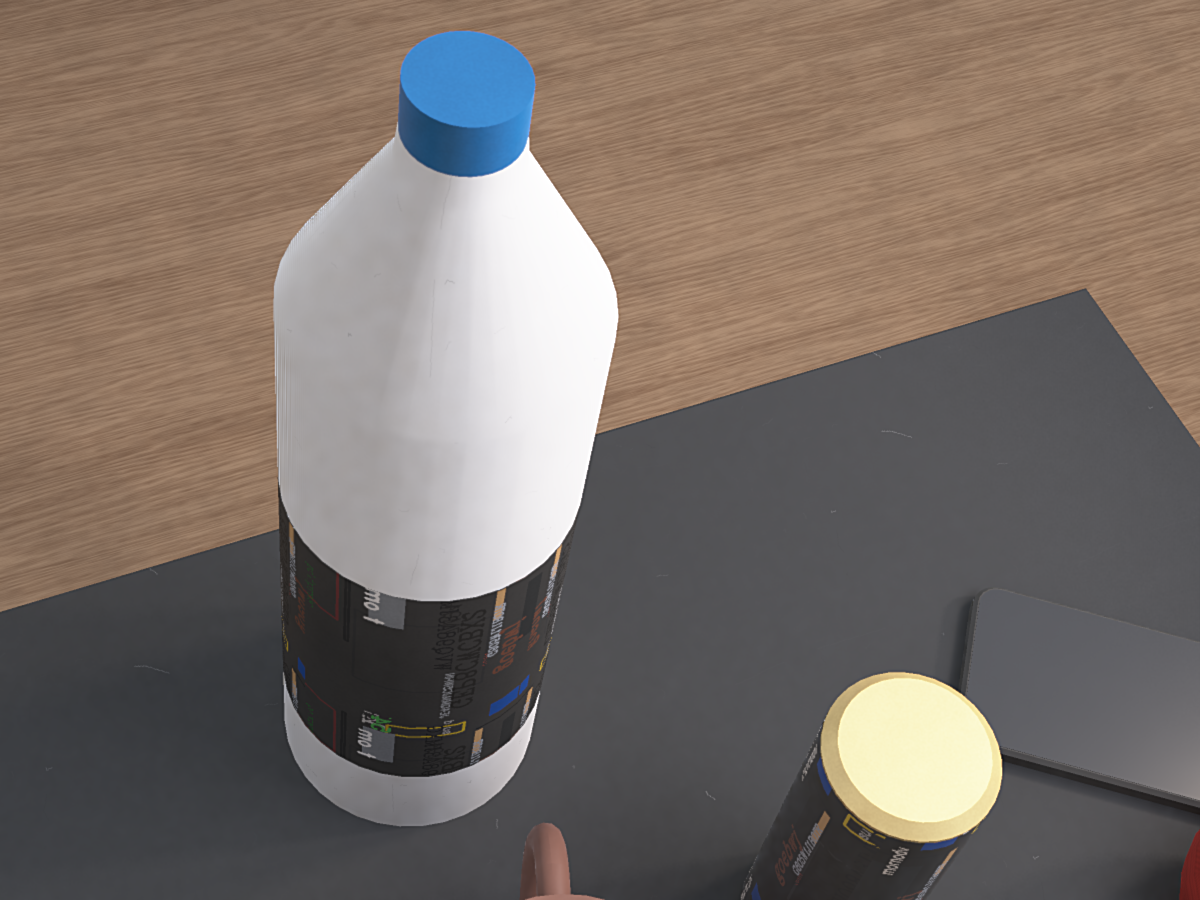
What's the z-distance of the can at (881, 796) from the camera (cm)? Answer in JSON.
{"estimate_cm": 52.8}

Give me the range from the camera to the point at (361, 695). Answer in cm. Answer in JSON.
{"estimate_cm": 57.4}

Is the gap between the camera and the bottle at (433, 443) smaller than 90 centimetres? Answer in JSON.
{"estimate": true}

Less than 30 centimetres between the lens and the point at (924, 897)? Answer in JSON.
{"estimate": false}

